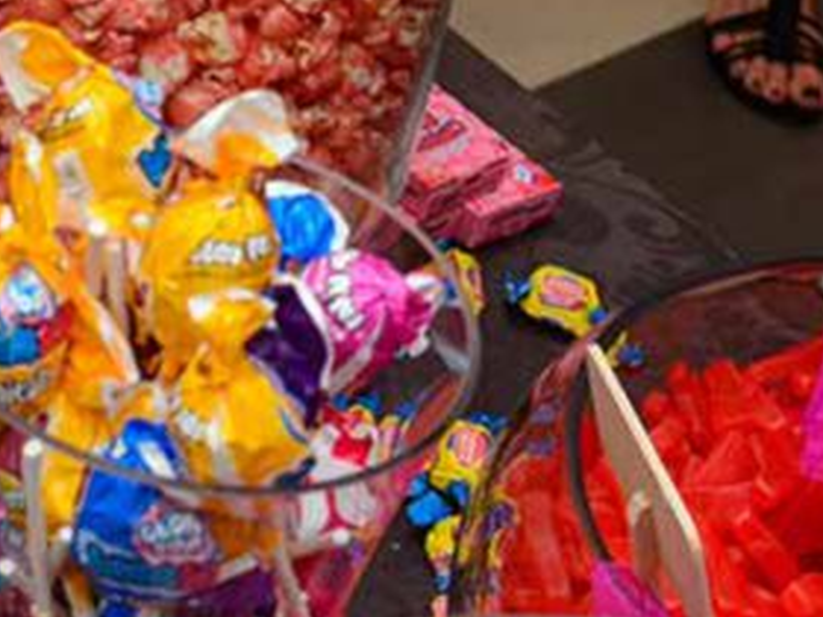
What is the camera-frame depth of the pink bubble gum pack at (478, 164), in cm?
132.6
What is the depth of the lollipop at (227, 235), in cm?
70.5
